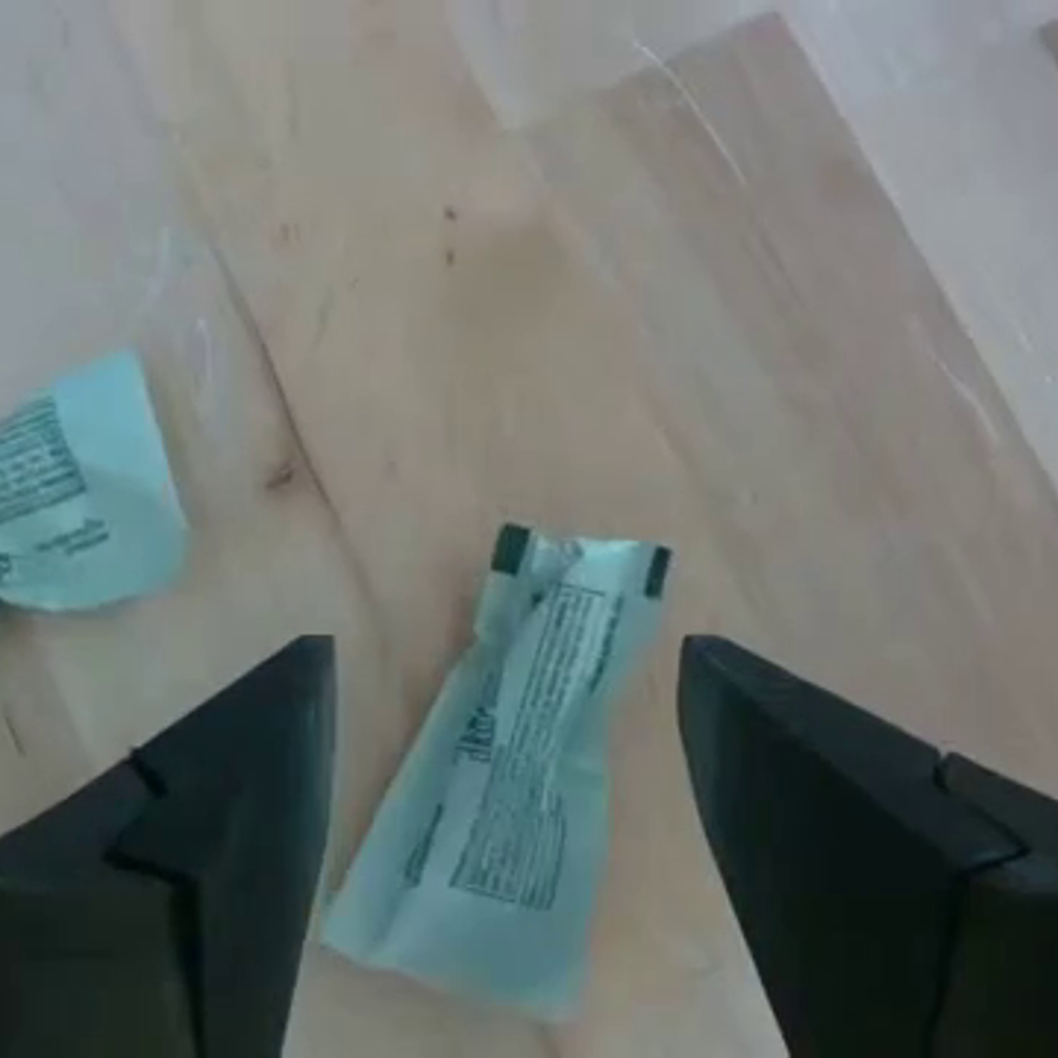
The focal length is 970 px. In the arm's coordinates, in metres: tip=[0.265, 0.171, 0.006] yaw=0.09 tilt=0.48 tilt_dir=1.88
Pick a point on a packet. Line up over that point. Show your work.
Packet: pixel (459, 909)
Going straight down, the gripper lands at: (532, 684)
Gap right in the image ≈ -0.008 m
Gap up in the image ≈ -0.027 m
Image right, in the arm's axes = (cos(yaw), sin(yaw)) = (cos(0.09), sin(0.09)) = (0.996, 0.090)
Image up, in the arm's axes = (-sin(yaw), cos(yaw)) = (-0.090, 0.996)
Move = gap right × image right + gap up × image up = -0.008 × (0.996, 0.090) + (-0.027) × (-0.090, 0.996) = (-0.006, -0.028) m
Goal = tip + move = (0.265, 0.171) + (-0.006, -0.028) = (0.259, 0.143) m
Length of the move = √((-0.006)² + (-0.028)²) = 0.029 m
Lined up before moving (within 0.02 m)? 0.029 ≥ 0.02, so no
